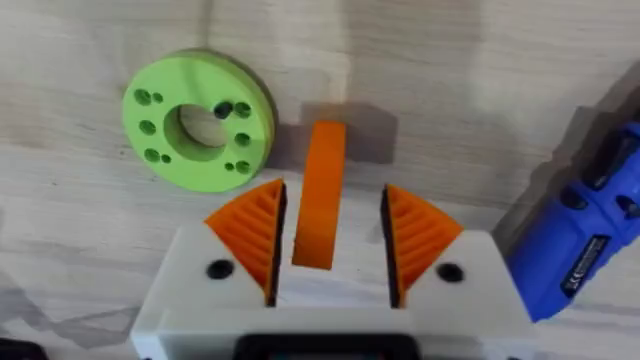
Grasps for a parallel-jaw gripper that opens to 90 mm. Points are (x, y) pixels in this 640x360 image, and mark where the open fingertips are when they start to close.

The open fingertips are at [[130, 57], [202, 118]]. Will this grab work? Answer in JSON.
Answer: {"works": true}

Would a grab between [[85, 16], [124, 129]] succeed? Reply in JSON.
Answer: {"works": false, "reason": "slips"}

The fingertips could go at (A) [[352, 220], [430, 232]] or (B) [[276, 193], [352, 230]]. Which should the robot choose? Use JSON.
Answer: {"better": "B", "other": "misses"}

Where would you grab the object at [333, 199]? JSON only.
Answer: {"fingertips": [[280, 193], [360, 203]]}

